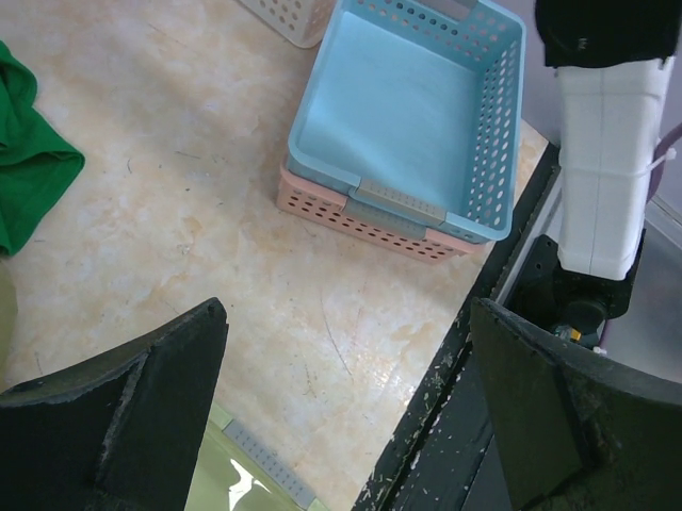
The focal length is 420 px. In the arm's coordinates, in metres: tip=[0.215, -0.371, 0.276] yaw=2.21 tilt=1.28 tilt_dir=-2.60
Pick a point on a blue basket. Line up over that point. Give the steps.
Blue basket: pixel (408, 121)
Where the gripper would land: (270, 381)
Error right in the image ≈ 0.136 m
Error up in the image ≈ 0.294 m
Image right, in the arm's axes = (cos(yaw), sin(yaw)) = (cos(2.21), sin(2.21)) = (-0.597, 0.803)
Image up, in the arm's axes = (-sin(yaw), cos(yaw)) = (-0.803, -0.597)
Move = error right × image right + error up × image up = 0.136 × (-0.597, 0.803) + 0.294 × (-0.803, -0.597) = (-0.317, -0.066) m
New position = tip + move = (0.215, -0.371) + (-0.317, -0.066) = (-0.102, -0.437) m
Distance to move = √((-0.317)² + (-0.066)²) = 0.324 m
Lined up before the move (within 0.02 m)? 0.324 ≥ 0.02, so no
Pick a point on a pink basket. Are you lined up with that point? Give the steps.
Pink basket: pixel (302, 197)
Where the gripper would land: (270, 381)
Error right in the image ≈ 0.012 m
Error up in the image ≈ 0.160 m
Image right, in the arm's axes = (cos(yaw), sin(yaw)) = (cos(2.21), sin(2.21)) = (-0.597, 0.803)
Image up, in the arm's axes = (-sin(yaw), cos(yaw)) = (-0.803, -0.597)
Move = error right × image right + error up × image up = 0.012 × (-0.597, 0.803) + 0.160 × (-0.803, -0.597) = (-0.136, -0.086) m
New position = tip + move = (0.215, -0.371) + (-0.136, -0.086) = (0.079, -0.457) m
Distance to move = √((-0.136)² + (-0.086)²) = 0.161 m
Lined up (within 0.02 m)? 0.161 ≥ 0.02, so no
